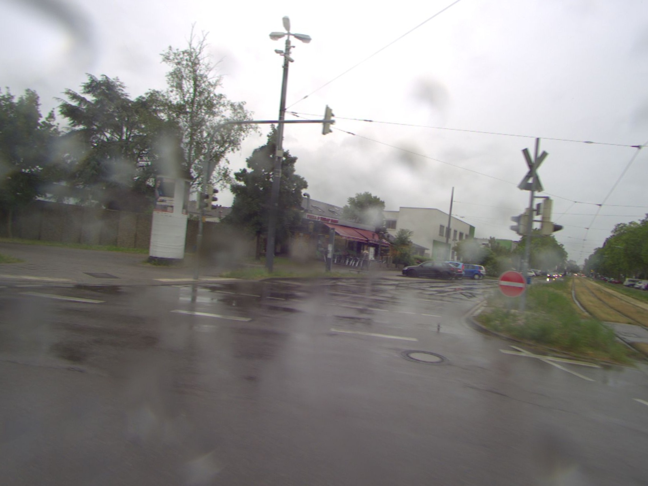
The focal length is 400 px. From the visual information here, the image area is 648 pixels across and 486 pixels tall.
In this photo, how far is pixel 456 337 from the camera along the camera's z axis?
25.4 feet

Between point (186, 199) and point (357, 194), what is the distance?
28674 millimetres

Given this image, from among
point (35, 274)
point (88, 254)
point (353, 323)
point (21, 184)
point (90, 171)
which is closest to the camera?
point (353, 323)

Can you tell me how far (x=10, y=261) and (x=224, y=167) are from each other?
13.8 metres

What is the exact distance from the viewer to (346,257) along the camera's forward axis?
38721 millimetres

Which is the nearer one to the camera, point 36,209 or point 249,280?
point 249,280

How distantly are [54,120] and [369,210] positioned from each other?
89.1 feet

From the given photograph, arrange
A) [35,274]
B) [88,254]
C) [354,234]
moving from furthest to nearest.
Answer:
1. [354,234]
2. [88,254]
3. [35,274]

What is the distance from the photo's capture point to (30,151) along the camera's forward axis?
2240cm

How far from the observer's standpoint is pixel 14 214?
24.8 m

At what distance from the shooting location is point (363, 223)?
4541 centimetres

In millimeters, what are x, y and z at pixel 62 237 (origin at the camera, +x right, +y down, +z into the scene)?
(-16168, -302, 25861)

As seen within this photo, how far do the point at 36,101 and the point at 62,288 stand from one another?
64.4 feet

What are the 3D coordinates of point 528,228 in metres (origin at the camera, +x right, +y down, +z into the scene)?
(6.20, -0.42, 11.77)

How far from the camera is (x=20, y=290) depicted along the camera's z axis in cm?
834

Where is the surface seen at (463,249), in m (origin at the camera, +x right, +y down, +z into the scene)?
(17.29, 0.77, 48.27)

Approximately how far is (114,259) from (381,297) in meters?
12.5

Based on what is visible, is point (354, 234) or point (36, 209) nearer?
point (36, 209)

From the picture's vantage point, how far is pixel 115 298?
8.52 m

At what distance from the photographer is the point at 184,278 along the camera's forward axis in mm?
13857

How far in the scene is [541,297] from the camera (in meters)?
14.4

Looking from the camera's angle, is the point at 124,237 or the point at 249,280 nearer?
the point at 249,280

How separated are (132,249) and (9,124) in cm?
823
